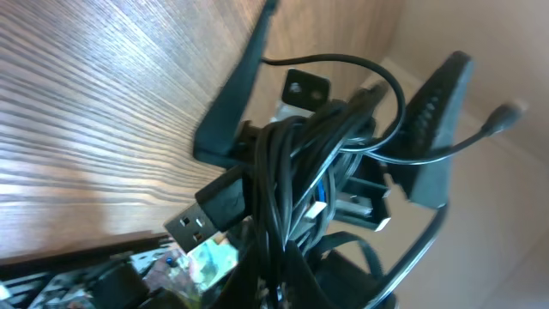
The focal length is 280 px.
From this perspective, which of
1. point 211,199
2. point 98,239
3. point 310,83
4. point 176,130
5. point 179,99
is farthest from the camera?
point 98,239

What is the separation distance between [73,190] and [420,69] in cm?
89.4

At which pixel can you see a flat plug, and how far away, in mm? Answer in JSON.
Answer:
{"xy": [193, 225], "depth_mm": 139}

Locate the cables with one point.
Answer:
(286, 163)

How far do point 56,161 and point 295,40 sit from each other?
12.87 inches

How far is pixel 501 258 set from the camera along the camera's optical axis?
76.2cm

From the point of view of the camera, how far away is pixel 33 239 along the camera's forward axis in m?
0.283

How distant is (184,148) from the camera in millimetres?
380

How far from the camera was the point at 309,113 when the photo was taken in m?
0.222

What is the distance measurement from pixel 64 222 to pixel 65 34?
21.4 centimetres

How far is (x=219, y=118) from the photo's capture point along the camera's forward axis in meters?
0.137

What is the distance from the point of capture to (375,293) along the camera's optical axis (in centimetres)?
18.6

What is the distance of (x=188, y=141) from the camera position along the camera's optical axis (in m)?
0.375

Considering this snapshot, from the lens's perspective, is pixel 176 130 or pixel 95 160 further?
pixel 176 130

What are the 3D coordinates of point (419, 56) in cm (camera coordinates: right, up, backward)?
(40.8, 28.1, -78.3)

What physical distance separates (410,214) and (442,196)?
747 millimetres

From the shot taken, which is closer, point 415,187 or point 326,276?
point 415,187

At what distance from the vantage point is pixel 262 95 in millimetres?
447

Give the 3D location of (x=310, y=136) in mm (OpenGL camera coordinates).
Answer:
(14, 8, -114)
